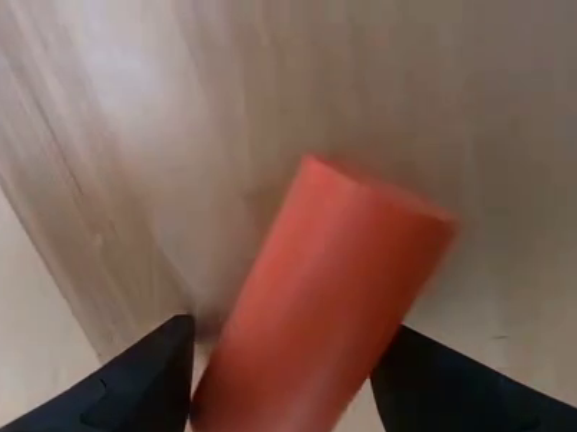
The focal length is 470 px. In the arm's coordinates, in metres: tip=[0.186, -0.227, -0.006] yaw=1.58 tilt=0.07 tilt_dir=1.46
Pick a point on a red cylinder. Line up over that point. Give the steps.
Red cylinder: pixel (319, 316)
Where the gripper would land: (279, 343)
Error right in the image ≈ 0.002 m
Error up in the image ≈ 0.021 m
Image right, in the arm's axes = (cos(yaw), sin(yaw)) = (cos(1.58), sin(1.58)) = (-0.009, 1.000)
Image up, in the arm's axes = (-sin(yaw), cos(yaw)) = (-1.000, -0.009)
Move = error right · image right + error up · image up = 0.002 · (-0.009, 1.000) + 0.021 · (-1.000, -0.009) = (-0.021, 0.002) m
New position = tip + move = (0.186, -0.227) + (-0.021, 0.002) = (0.165, -0.225) m
Length of the move = √((-0.021)² + 0.002²) = 0.021 m
Lined up before moving (within 0.02 m)? 0.021 ≥ 0.02, so no
